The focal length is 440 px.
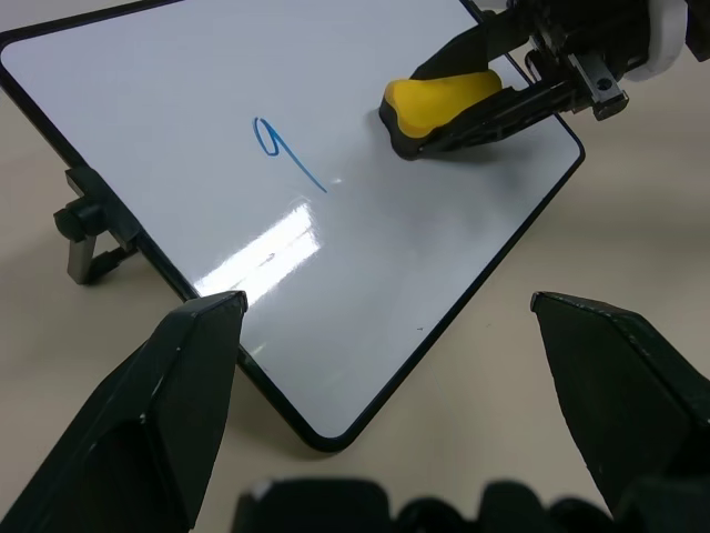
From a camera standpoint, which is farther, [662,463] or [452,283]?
[452,283]

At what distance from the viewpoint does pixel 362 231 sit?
19.7 centimetres

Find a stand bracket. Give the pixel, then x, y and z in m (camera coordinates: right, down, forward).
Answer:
(90, 228), at (-0.088, -0.013, 0.144)

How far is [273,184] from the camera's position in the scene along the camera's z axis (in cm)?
18.4

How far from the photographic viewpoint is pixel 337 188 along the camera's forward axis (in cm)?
19.9

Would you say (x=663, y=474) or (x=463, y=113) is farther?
(x=463, y=113)

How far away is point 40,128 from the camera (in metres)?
0.15

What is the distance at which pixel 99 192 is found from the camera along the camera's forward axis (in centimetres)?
14.8

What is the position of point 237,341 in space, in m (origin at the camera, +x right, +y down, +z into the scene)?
(-0.026, 0.017, 0.098)

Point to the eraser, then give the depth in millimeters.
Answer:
[438, 102], 214 millimeters

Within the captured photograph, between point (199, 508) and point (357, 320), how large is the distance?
0.11 metres

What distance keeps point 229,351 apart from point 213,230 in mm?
85

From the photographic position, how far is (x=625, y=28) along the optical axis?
18.4 centimetres

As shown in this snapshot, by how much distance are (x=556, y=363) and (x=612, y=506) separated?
0.03 meters

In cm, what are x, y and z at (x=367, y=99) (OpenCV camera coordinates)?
(0.7, -8.8, 22.8)

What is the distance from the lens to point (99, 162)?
0.509ft

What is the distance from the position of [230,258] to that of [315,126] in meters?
0.08

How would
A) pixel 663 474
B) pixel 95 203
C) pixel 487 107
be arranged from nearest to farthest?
pixel 663 474, pixel 95 203, pixel 487 107

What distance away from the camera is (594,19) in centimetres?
18.3
